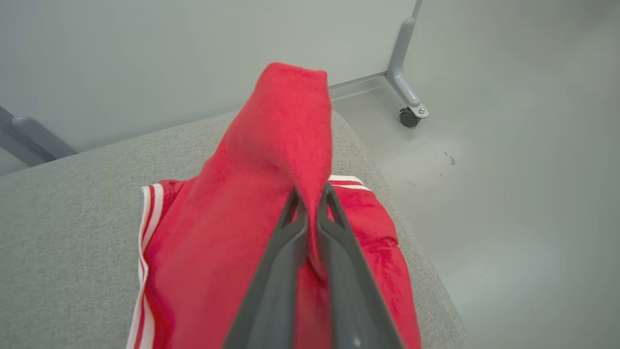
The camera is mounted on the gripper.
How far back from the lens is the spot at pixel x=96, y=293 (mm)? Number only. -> 217
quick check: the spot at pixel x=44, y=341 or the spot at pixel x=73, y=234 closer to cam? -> spot at pixel x=44, y=341
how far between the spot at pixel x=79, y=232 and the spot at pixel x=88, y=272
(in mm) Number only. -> 46
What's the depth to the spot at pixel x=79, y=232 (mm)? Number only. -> 244
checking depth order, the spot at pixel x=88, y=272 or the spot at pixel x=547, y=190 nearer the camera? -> spot at pixel x=88, y=272
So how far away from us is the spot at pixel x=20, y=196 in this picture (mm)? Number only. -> 267
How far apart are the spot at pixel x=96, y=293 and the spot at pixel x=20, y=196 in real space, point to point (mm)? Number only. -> 170
